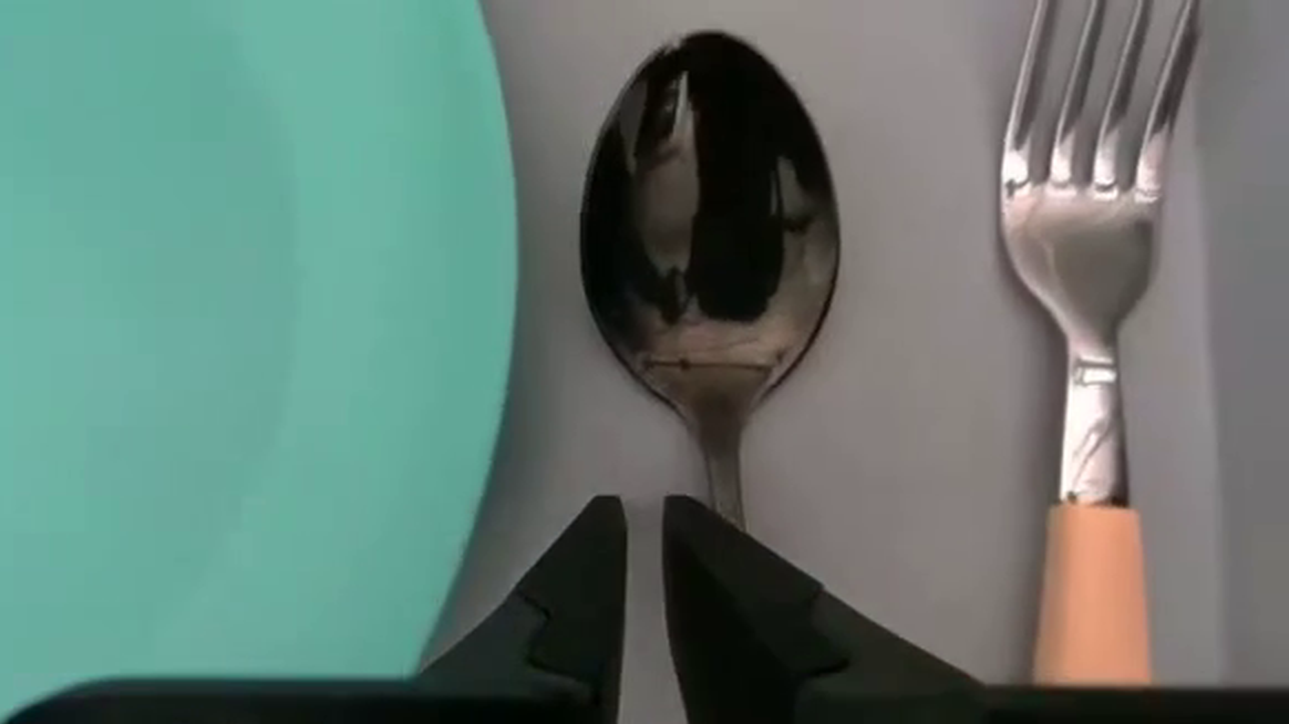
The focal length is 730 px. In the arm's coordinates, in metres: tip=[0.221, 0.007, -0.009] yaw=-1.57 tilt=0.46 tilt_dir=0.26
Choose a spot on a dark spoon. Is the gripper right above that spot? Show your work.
Dark spoon: pixel (712, 222)
Spot straight below the gripper: (647, 517)
Gap right in the image ≈ 0.009 m
Gap up in the image ≈ 0.043 m
Image right, in the arm's axes = (cos(yaw), sin(yaw)) = (cos(-1.57), sin(-1.57)) = (0.001, -1.000)
Image up, in the arm's axes = (-sin(yaw), cos(yaw)) = (1.000, 0.001)
Move = gap right × image right + gap up × image up = 0.009 × (0.001, -1.000) + 0.043 × (1.000, 0.001) = (0.043, -0.009) m
New position = tip + move = (0.221, 0.007) + (0.043, -0.009) = (0.264, -0.002) m
Length of the move = √(0.043² + (-0.009)²) = 0.044 m
Lined up (within 0.02 m)? 0.044 ≥ 0.02, so no
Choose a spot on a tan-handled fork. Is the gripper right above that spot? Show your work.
Tan-handled fork: pixel (1090, 333)
Spot straight below the gripper: (647, 517)
Gap right in the image ≈ 0.064 m
Gap up in the image ≈ 0.027 m
Image right, in the arm's axes = (cos(yaw), sin(yaw)) = (cos(-1.57), sin(-1.57)) = (0.001, -1.000)
Image up, in the arm's axes = (-sin(yaw), cos(yaw)) = (1.000, 0.001)
Move = gap right × image right + gap up × image up = 0.064 × (0.001, -1.000) + 0.027 × (1.000, 0.001) = (0.027, -0.064) m
New position = tip + move = (0.221, 0.007) + (0.027, -0.064) = (0.248, -0.057) m
Length of the move = √(0.027² + (-0.064)²) = 0.069 m
Lined up (within 0.02 m)? 0.069 ≥ 0.02, so no
